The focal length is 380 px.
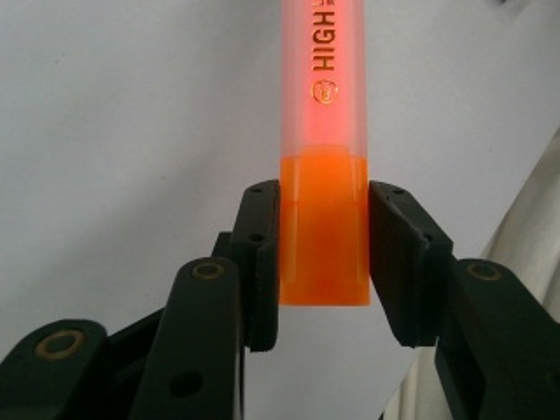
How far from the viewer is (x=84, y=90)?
0.450 feet

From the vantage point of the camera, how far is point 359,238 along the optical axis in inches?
3.57

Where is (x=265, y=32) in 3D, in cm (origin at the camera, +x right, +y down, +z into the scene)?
(-0.6, -7.6, 16.2)

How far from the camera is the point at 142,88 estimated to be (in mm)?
144

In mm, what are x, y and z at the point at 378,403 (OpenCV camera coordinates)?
(44, 87, 167)

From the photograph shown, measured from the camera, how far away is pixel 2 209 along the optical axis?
12.7cm

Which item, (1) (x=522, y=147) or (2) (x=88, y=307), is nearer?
(2) (x=88, y=307)

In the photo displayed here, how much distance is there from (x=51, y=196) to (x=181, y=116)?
5.3 cm

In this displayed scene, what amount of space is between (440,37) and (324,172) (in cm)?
15.1

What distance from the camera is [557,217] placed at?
0.697 feet

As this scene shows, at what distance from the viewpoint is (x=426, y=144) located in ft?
0.61

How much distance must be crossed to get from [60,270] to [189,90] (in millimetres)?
80

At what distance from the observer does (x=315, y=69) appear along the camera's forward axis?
0.09m

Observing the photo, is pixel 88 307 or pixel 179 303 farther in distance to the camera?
pixel 88 307

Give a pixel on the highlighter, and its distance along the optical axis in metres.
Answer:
[324,132], 0.091 metres

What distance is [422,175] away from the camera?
0.18 m

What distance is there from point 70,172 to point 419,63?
0.16 m

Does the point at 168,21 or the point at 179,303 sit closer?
the point at 179,303
